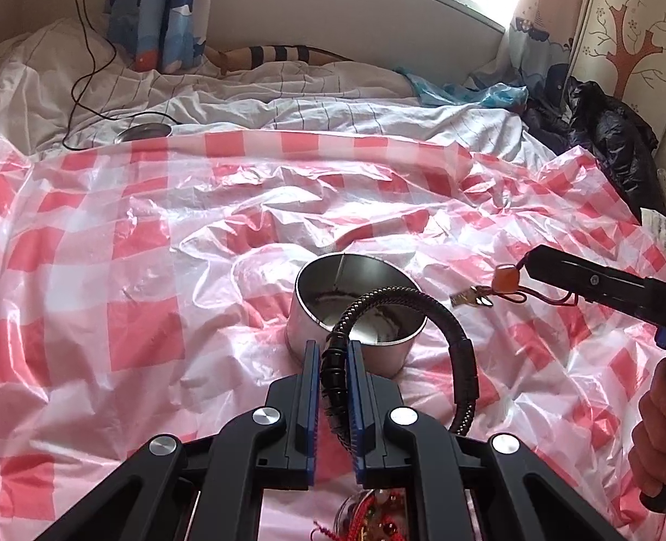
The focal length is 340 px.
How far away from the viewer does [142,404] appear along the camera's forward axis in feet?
0.589

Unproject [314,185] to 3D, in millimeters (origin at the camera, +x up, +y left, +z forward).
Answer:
(108, 24, 416)

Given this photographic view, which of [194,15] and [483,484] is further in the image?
[194,15]

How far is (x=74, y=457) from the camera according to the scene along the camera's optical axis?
139mm

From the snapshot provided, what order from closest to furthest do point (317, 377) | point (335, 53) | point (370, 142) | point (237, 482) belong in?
point (237, 482)
point (317, 377)
point (370, 142)
point (335, 53)

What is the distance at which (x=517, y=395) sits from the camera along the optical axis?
246 mm

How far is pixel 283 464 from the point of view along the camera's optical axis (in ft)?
0.223

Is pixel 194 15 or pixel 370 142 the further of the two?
pixel 194 15

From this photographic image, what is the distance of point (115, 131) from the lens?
448mm

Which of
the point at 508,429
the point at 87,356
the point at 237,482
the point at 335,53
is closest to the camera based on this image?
the point at 237,482

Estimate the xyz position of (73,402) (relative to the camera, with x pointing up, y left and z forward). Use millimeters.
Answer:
(-86, 168, 157)

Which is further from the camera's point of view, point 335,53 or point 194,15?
point 335,53

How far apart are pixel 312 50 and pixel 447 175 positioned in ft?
2.165

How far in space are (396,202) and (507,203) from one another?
27.0 cm

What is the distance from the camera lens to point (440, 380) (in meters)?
0.242

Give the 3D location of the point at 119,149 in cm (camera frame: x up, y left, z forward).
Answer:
(18.0, 31.7, 40.3)

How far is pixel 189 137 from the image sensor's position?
434mm

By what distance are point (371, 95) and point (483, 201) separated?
1.563ft

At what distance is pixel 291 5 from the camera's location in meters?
0.770

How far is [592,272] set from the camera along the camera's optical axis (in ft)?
0.440

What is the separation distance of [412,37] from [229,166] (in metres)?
0.982

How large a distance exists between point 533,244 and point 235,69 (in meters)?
0.802

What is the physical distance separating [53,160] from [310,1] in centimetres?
86.2
